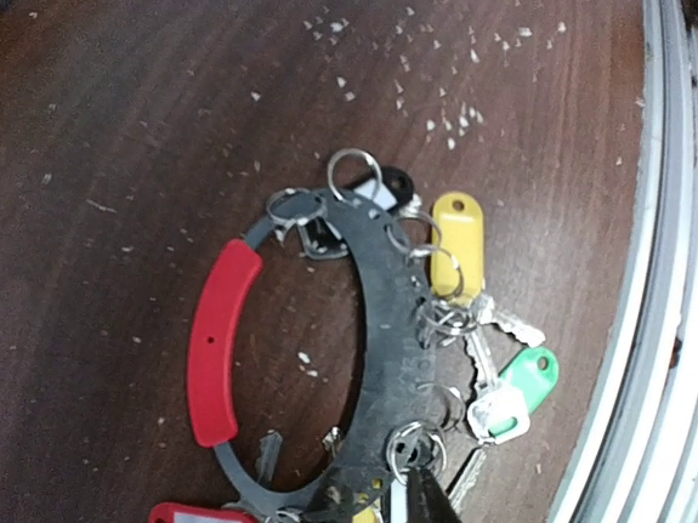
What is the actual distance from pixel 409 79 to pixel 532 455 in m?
0.18

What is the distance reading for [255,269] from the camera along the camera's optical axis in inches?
6.25

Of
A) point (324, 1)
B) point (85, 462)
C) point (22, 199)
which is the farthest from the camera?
point (324, 1)

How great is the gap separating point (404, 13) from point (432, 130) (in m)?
0.08

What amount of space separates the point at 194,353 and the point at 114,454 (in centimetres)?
6.1

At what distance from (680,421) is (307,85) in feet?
0.84

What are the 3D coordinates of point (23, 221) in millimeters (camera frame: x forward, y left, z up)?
(164, 167, 22)

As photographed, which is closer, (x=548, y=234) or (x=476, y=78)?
(x=548, y=234)

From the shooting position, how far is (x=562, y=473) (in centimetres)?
14.4

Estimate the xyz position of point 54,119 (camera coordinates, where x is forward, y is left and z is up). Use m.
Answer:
(0.179, 0.165, 0.080)

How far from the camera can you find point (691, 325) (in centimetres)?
16.3

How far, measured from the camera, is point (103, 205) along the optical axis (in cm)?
16.7

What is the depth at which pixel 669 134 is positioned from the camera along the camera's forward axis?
0.635 ft

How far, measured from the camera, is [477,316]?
0.523 feet

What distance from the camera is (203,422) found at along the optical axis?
0.465ft

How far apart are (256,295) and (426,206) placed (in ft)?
0.26

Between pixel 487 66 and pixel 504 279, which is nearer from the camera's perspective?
pixel 504 279

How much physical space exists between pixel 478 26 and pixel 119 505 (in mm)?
304

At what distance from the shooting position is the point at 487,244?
0.554 ft

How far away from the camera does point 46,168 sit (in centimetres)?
17.1

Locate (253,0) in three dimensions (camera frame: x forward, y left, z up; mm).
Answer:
(201, 58, 151)

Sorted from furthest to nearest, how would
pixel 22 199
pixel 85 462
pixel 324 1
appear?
pixel 324 1
pixel 22 199
pixel 85 462
